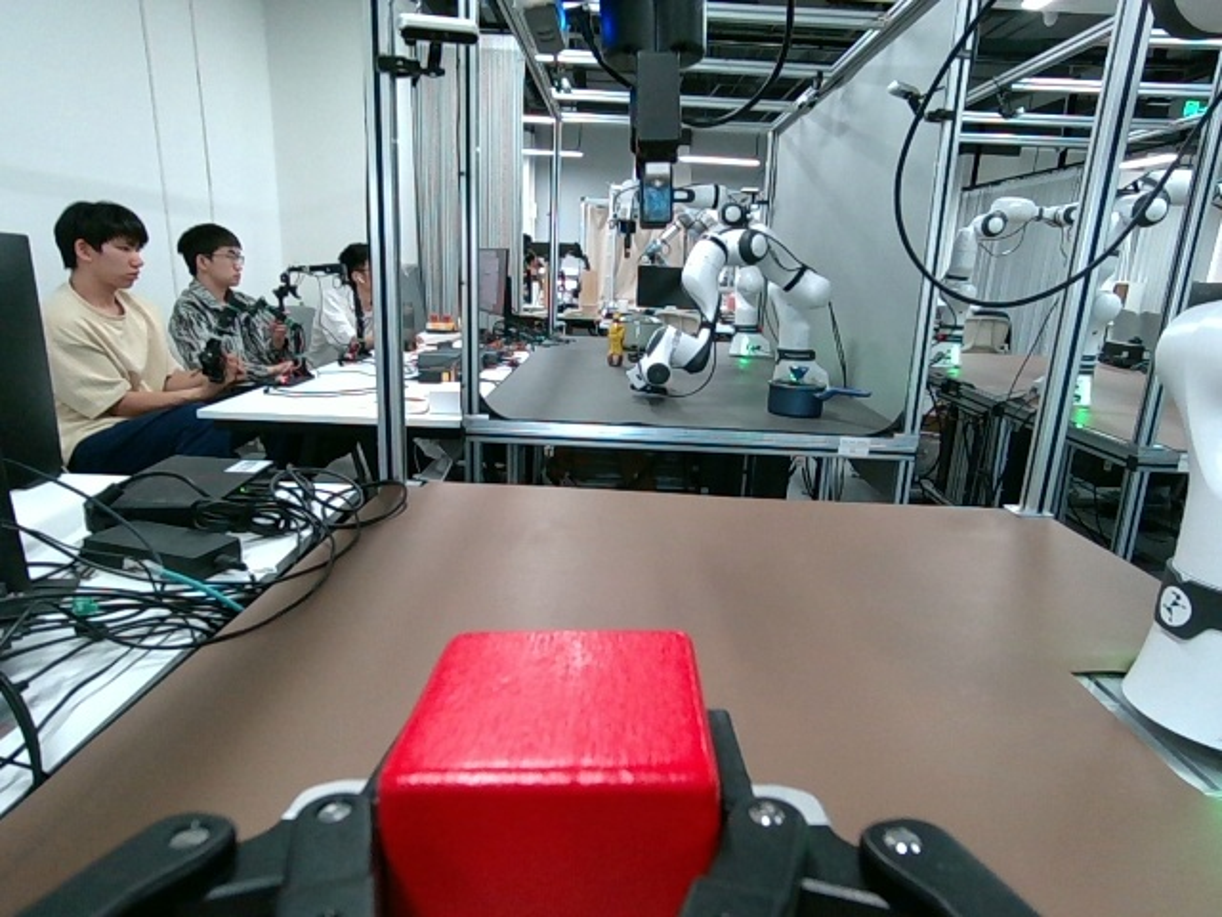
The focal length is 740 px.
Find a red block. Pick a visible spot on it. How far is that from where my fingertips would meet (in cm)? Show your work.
Where the fingertips would meet: at (570, 746), depth: about 16.4 cm
Red block: at (548, 778), depth: about 10.0 cm
Ahead = object depth - fingertip depth = 10.0 - 16.4 = -6.4 cm
Right of the fingertips: about 0.1 cm
Down from the fingertips: about -2.0 cm
Total distance = sqrt(ahead^2 + right^2 + down^2) = sqrt((-6.4)^2 + 0.1^2 + (-2.0)^2) = 6.7 cm
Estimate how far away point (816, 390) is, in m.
2.136
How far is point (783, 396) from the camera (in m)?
2.157
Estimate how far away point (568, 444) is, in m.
1.947
